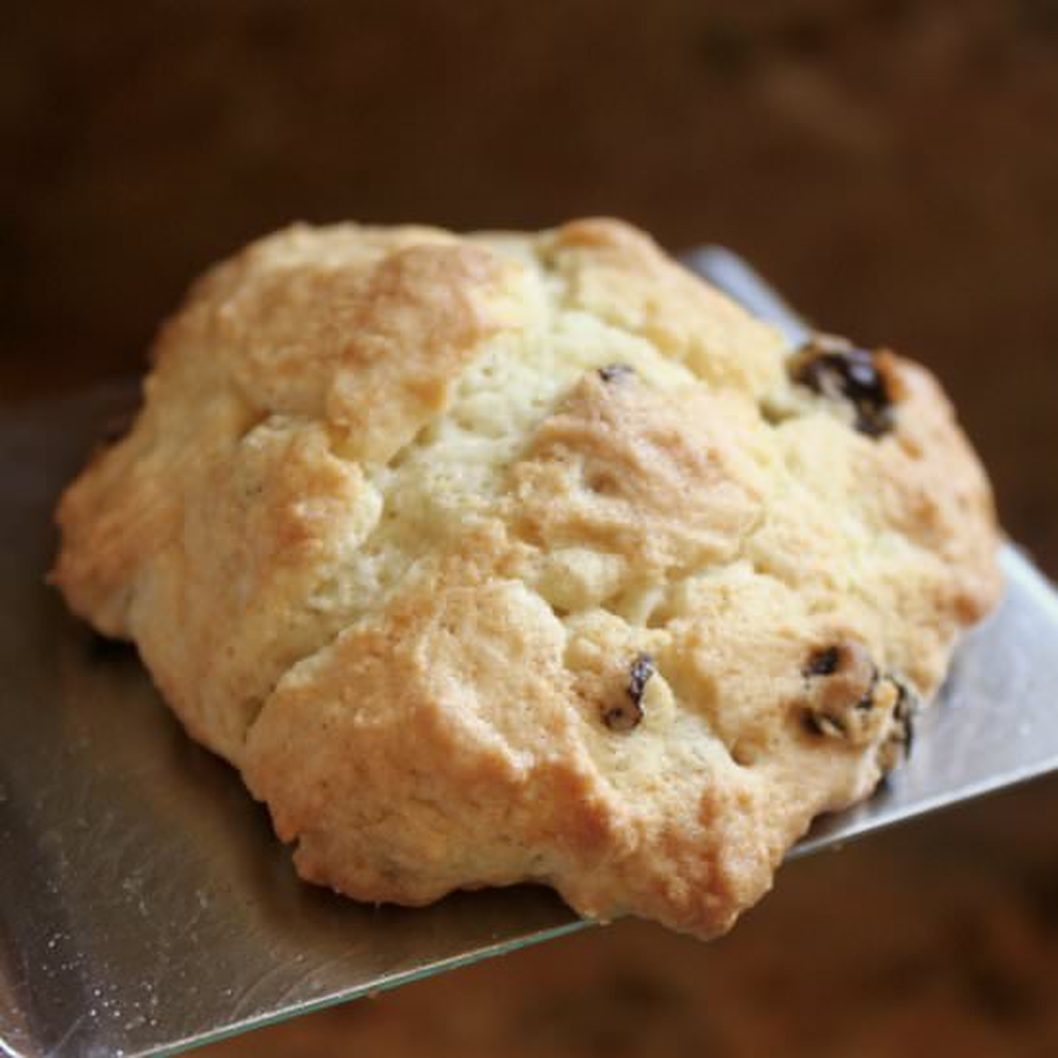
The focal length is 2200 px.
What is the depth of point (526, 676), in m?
0.176
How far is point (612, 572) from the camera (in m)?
0.181
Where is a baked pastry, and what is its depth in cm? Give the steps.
Pixel: (531, 566)
Opposite edges: (77, 481), (955, 635)
Apparent size = sqrt((955 - 77)^2 + (635 - 481)^2) = 891 px
Real size: about 7.5 cm
Depth = focal length * real size / apparent size = 2200 * 7.5 / 891 = 18.5 cm
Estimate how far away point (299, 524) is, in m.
0.182
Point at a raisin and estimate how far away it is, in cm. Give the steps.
Pixel: (845, 381)
Opposite edges: (803, 347), (893, 420)
Apparent size = sqrt((893 - 803)^2 + (420 - 347)^2) = 116 px
Real size: about 1.1 cm
Depth = focal length * real size / apparent size = 2200 * 1.1 / 116 = 20.9 cm
